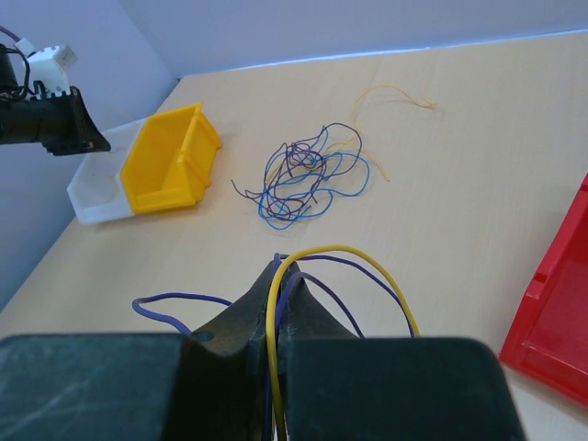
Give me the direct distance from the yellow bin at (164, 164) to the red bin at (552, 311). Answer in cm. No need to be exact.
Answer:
Around 60 centimeters.
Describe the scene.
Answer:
A dark gripper in the foreground has yellow and purple strands at its tip, above a light tabletop. A tangle of blue, purple and yellow strands lies further back, with white and yellow bins to the left and a red bin at the right edge. Part of another robotic arm or gripper shows at the upper left.
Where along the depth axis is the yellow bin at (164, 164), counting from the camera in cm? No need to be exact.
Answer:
Around 65 centimeters.
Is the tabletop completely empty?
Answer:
No, it has things on it.
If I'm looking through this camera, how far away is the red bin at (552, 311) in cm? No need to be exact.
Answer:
I'd say 31 centimeters.
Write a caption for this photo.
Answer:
A robot gripper with colorful strands at its tip works over a table with bins.
